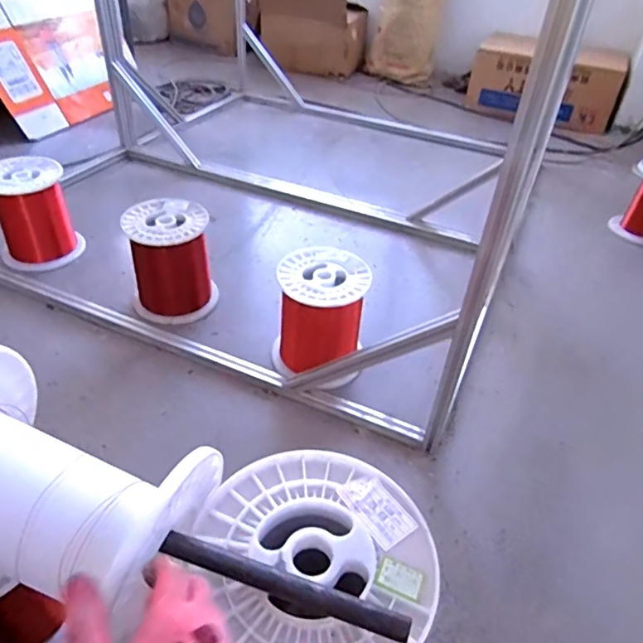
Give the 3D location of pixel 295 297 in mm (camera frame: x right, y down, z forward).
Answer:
(-52, -47, 1066)

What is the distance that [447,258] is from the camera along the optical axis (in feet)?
5.365

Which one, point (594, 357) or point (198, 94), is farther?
point (198, 94)

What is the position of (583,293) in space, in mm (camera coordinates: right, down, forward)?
(755, -80, 1536)

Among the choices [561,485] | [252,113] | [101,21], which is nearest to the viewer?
[561,485]

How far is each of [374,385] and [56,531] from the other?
846 mm

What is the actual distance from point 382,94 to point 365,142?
627 mm

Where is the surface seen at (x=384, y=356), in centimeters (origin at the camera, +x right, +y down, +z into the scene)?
(11.4, 6.3, 96.0)

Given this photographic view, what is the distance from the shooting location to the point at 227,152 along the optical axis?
2057mm

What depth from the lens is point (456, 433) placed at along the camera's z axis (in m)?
1.090

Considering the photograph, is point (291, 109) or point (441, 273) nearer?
point (441, 273)

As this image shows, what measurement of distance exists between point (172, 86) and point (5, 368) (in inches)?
96.02

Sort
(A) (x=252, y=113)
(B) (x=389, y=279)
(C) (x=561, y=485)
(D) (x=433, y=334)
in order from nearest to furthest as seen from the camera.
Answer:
(D) (x=433, y=334)
(C) (x=561, y=485)
(B) (x=389, y=279)
(A) (x=252, y=113)

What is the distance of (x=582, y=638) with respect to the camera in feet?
2.660

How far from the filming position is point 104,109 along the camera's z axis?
230.4 centimetres

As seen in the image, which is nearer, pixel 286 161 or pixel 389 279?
pixel 389 279

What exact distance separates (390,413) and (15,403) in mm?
756

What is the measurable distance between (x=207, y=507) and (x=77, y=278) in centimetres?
112.5

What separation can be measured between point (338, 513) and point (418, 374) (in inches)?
30.35

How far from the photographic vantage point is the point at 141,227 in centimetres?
120.9

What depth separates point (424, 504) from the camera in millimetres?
972

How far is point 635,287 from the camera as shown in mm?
1569

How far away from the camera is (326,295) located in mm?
1058
